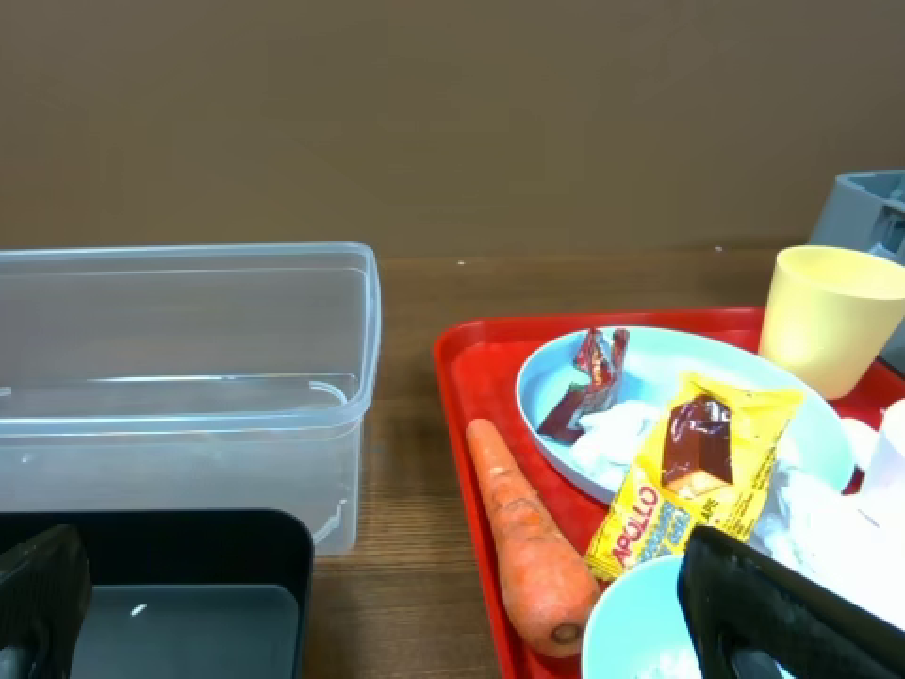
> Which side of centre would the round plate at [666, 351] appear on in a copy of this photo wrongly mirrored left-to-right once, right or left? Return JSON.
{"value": "left"}
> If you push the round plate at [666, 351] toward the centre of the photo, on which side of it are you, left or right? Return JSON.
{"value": "right"}
